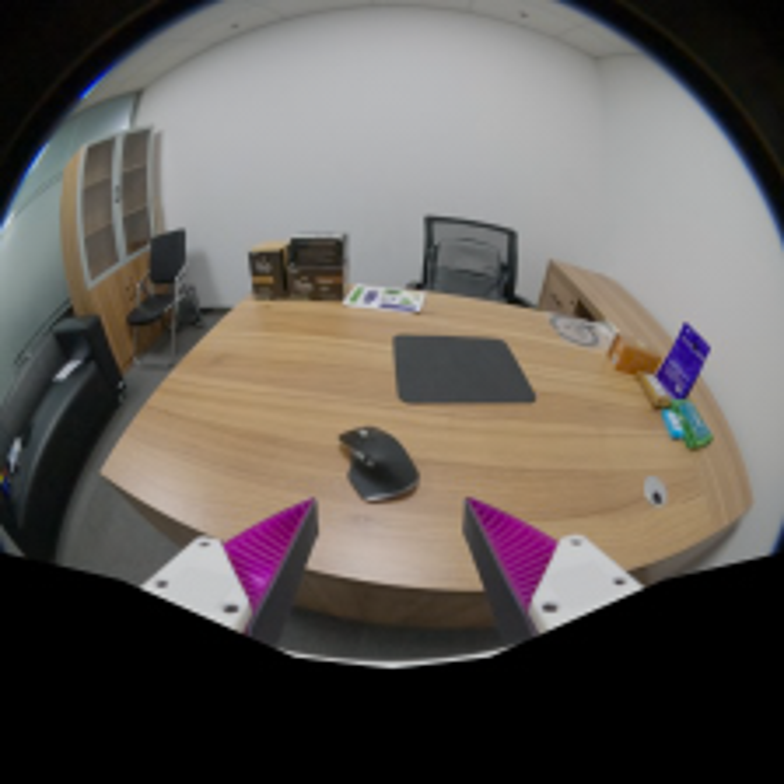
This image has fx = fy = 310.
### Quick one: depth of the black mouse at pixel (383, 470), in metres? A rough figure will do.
That's 0.38 metres.

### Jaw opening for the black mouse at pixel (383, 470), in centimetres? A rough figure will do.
About 7 centimetres.

